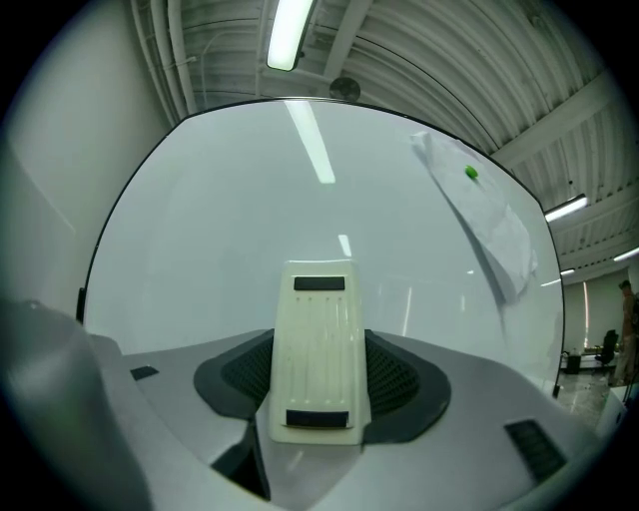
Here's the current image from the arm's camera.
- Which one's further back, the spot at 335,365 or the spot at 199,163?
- the spot at 199,163
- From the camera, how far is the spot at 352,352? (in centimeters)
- 8.6 cm
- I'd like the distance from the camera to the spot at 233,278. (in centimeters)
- 13.0 cm
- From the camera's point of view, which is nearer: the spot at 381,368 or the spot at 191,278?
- the spot at 381,368
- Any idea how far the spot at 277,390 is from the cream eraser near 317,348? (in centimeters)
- 3.8 cm
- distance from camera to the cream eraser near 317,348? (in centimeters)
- 8.6 cm
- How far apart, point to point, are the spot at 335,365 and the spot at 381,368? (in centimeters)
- 2.8 cm
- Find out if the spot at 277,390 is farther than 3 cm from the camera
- yes
